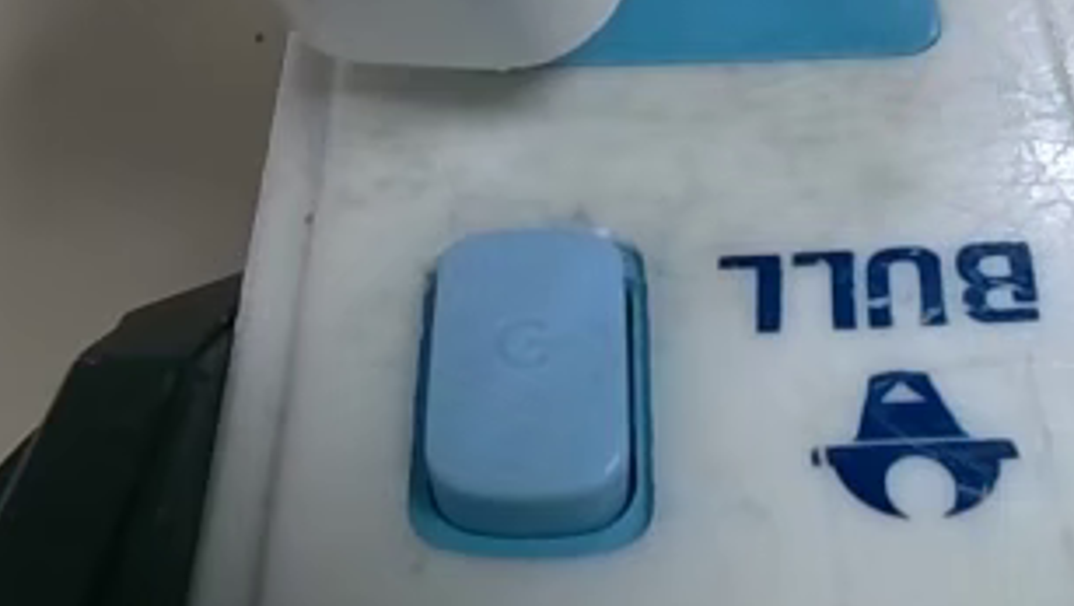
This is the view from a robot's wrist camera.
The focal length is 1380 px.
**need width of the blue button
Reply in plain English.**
Around 1.1 centimetres, I'd say.

